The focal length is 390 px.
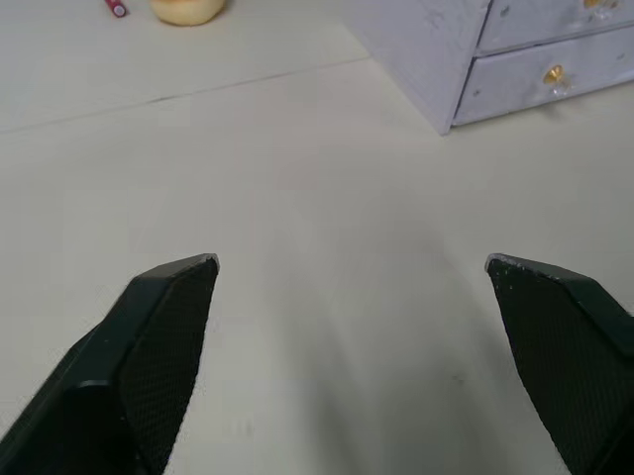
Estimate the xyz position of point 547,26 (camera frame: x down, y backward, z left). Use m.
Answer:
(-0.136, -0.249, -0.149)

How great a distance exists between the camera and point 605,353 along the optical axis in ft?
0.200

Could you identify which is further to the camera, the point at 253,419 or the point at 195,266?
the point at 253,419

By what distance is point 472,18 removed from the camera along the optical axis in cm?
23.2

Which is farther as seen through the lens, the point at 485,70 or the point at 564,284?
the point at 485,70

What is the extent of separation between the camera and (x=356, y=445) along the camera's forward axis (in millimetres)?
165

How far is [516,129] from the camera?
29.8 centimetres

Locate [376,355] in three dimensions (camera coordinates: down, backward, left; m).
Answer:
(0.058, -0.189, -0.029)

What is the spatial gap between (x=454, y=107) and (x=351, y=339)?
18.6 cm

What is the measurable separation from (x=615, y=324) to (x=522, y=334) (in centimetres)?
2.3

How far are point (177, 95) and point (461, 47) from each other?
0.231 metres

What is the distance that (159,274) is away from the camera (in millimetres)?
77

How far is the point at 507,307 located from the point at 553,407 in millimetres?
25

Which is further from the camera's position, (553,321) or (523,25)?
(523,25)

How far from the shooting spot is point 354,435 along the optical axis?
6.59 inches

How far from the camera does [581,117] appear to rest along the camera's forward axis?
1.004 feet

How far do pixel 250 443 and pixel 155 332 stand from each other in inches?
4.79

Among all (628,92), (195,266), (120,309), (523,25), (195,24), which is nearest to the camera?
(120,309)

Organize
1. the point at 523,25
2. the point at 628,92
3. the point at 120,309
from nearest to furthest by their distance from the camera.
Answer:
1. the point at 120,309
2. the point at 523,25
3. the point at 628,92

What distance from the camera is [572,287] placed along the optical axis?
0.071 m

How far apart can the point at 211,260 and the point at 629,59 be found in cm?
38.1

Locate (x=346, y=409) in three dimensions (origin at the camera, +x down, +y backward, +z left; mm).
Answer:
(78, -175, -14)

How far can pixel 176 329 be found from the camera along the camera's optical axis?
0.072 metres
